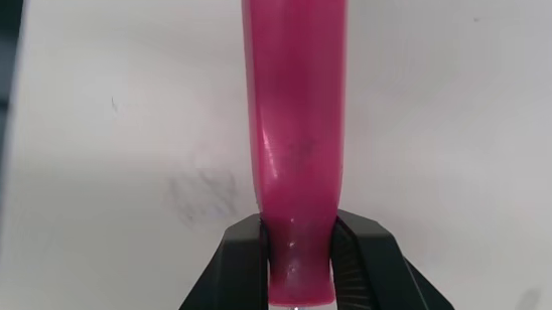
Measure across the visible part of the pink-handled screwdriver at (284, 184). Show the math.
Real span ≈ 1.9 cm
Opposite edges: (254, 184), (340, 184)
Span in pixels = 340 − 254 = 86 px
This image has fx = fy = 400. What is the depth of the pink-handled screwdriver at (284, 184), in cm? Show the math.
Distance = focal length × real span / span in pixels = 400 × 1.9 / 86 = 8.8 cm
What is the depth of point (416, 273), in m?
0.070
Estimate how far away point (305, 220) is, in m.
0.087
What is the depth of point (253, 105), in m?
0.084
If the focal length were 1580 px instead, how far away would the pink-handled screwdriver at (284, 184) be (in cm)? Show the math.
Distance = focal length × real span / span in pixels = 1580 × 1.9 / 86 = 34.9 cm
